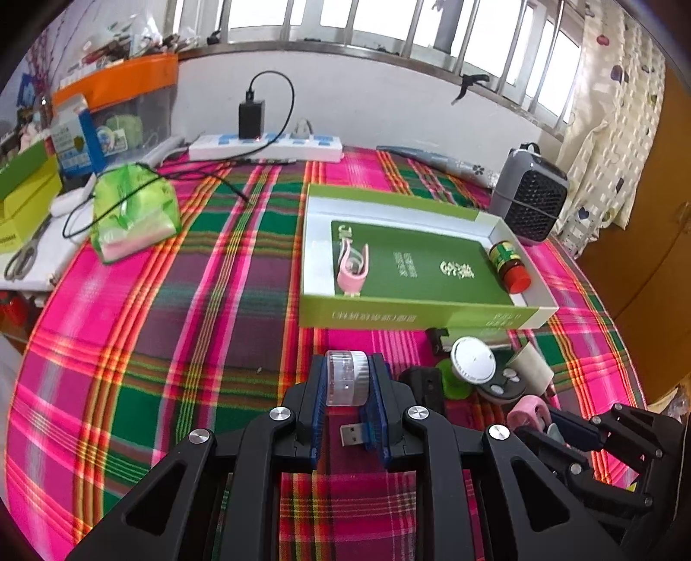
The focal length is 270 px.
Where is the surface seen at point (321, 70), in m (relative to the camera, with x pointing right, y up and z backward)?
(-0.050, 0.488, -0.427)

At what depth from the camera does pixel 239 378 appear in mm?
149

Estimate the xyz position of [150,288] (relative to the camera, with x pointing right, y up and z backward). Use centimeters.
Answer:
(-16.0, 0.4, -17.8)

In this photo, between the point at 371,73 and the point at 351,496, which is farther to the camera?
the point at 371,73

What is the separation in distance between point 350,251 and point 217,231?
0.132 m

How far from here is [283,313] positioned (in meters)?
0.187

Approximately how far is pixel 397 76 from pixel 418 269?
0.517m

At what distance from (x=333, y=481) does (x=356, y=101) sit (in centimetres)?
65.7

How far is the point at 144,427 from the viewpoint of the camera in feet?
0.368

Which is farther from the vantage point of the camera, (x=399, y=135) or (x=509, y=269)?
(x=399, y=135)

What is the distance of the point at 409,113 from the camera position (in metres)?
0.518

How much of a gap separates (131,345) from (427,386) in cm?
20.4

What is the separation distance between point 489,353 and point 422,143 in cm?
60.8

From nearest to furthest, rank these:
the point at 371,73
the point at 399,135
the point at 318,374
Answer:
1. the point at 318,374
2. the point at 371,73
3. the point at 399,135

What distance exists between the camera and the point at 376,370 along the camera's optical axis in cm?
10.4

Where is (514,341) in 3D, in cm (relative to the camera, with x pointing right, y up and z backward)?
(15.5, -4.4, -20.5)

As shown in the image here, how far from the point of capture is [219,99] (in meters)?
0.438

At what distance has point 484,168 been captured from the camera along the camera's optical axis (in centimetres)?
42.5

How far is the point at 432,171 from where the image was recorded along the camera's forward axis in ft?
1.477

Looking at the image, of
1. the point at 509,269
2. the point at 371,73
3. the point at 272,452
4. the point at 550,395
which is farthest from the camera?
the point at 371,73

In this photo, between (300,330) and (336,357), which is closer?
(336,357)

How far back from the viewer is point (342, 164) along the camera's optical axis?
390 millimetres
